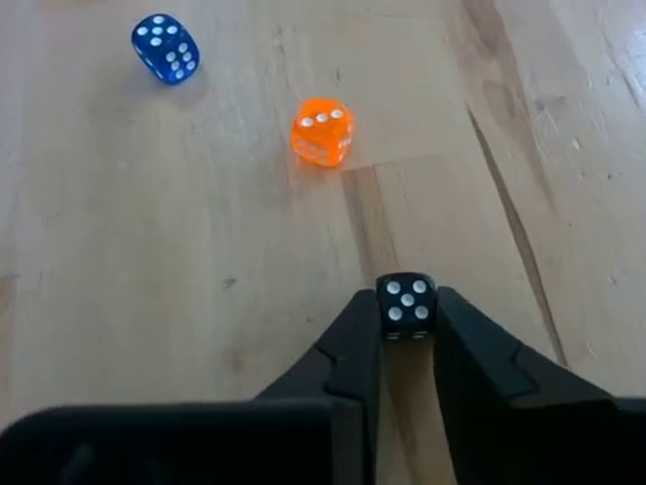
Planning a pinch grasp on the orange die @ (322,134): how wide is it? 1.6 centimetres wide.
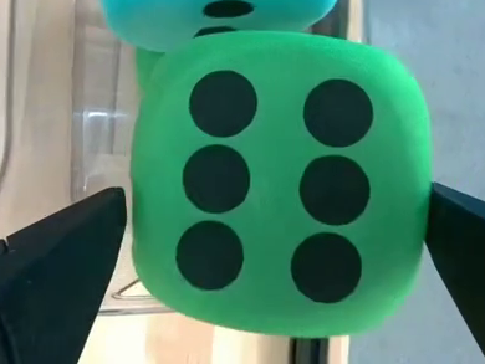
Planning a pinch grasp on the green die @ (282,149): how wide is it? 7.5 centimetres wide.
